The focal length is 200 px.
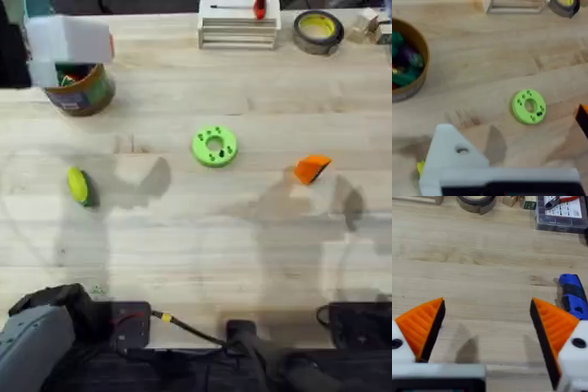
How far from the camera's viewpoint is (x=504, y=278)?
47.3 cm

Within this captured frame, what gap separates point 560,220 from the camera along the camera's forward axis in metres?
0.509

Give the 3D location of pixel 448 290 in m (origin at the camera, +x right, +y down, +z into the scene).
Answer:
(-0.095, -0.007, 0.449)

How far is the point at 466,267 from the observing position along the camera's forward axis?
1.558 ft

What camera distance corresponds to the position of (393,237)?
48.9 cm

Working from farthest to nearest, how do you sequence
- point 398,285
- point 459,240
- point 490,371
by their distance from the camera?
1. point 459,240
2. point 398,285
3. point 490,371

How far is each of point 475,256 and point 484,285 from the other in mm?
82

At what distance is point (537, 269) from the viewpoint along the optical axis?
0.489m

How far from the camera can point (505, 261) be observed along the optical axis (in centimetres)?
49.0

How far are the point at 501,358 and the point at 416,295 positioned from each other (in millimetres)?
228

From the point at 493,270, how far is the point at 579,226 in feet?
0.812

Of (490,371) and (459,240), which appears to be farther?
(459,240)

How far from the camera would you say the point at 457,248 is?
1.615ft

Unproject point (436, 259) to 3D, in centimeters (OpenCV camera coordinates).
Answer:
(-12.9, -8.4, 47.6)

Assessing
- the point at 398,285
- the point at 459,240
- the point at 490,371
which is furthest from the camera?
the point at 459,240

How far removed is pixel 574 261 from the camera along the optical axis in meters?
0.507

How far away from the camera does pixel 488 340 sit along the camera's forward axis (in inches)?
16.36

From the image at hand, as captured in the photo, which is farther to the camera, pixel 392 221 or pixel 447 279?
pixel 392 221

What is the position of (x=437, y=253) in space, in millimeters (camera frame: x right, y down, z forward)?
(-128, -100, 482)

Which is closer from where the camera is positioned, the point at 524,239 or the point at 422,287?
the point at 422,287

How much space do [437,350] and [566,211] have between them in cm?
46.2

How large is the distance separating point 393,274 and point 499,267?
24.9 centimetres

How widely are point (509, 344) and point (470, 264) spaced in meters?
0.207
